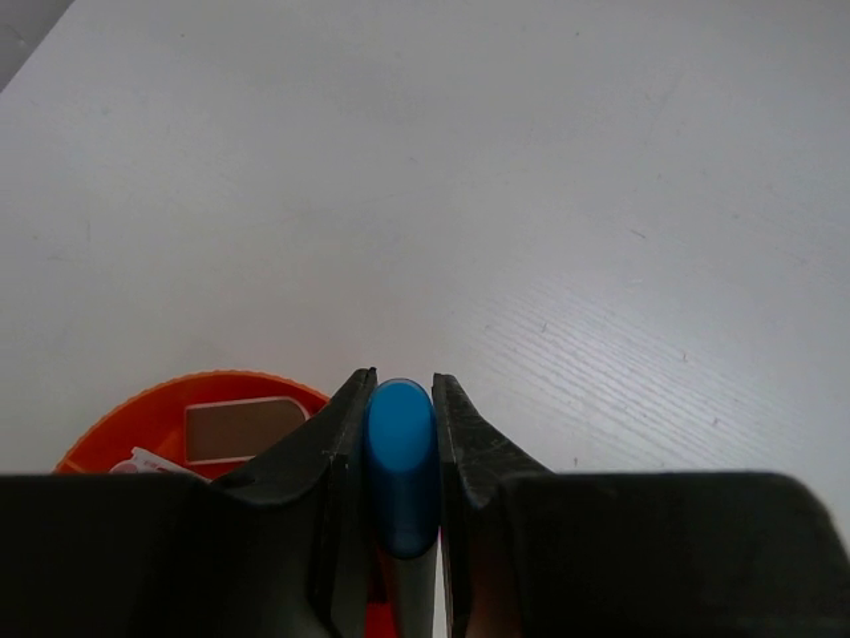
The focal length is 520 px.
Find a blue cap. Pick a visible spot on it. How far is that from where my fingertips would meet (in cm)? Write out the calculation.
Where the fingertips would meet: pixel (408, 383), depth ≈ 14.9 cm
Blue cap: pixel (403, 461), depth ≈ 10.2 cm
Ahead = object depth - fingertip depth = 10.2 - 14.9 = -4.7 cm
Right of the fingertips ≈ 0.1 cm
Down from the fingertips ≈ 1.0 cm
Straight-line distance = sqrt(ahead^2 + right^2 + down^2) = sqrt((-4.7)^2 + 0.1^2 + 1.0^2) = 4.8 cm
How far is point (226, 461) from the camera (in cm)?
22.4
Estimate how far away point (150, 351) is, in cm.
29.4
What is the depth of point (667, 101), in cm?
34.6
